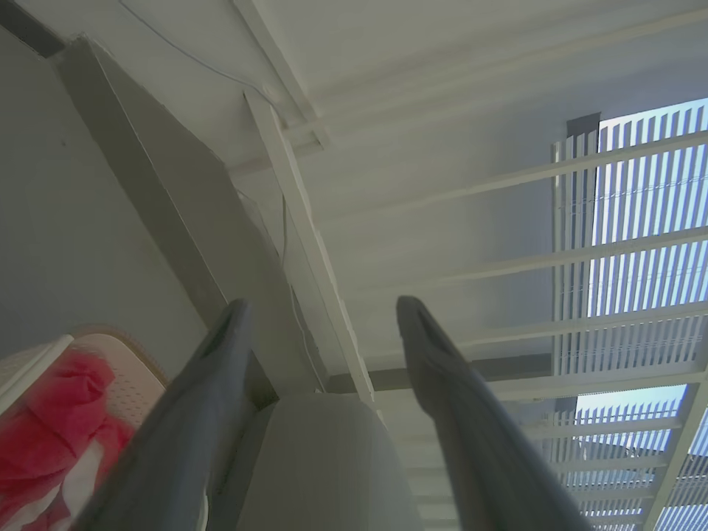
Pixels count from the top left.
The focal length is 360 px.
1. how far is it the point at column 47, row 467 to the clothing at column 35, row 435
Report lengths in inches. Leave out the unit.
1.4
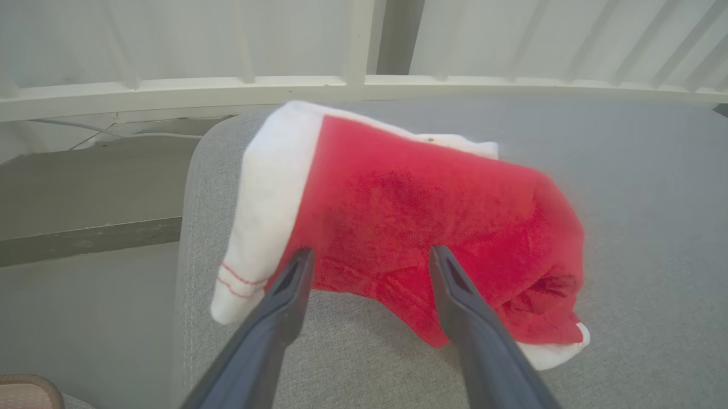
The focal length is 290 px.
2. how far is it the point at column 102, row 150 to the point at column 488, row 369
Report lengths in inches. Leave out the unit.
37.0
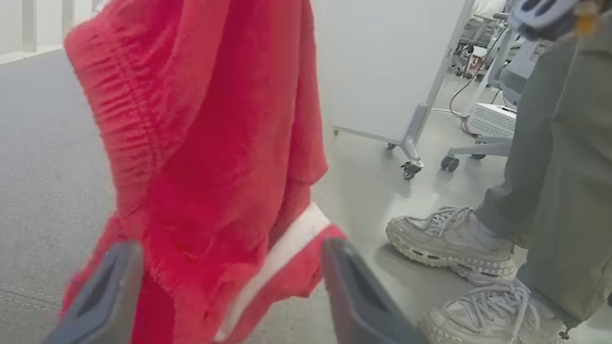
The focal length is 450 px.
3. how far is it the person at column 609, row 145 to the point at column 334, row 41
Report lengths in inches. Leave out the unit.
50.3
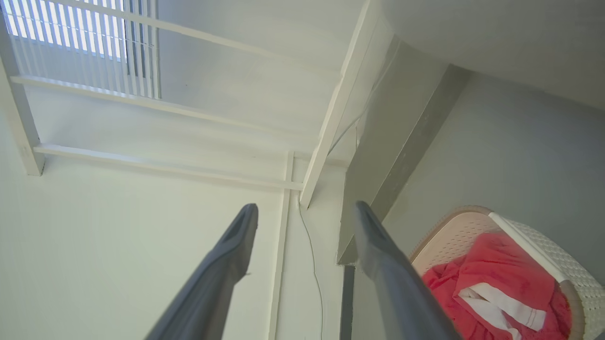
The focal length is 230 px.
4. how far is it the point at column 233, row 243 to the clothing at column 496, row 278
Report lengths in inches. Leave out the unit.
18.8
